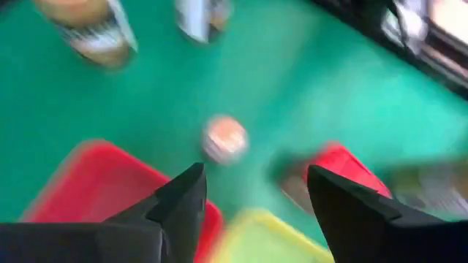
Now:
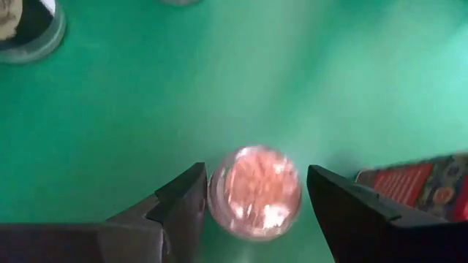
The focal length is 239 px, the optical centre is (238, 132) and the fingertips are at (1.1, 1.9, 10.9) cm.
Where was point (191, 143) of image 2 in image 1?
[197, 144]
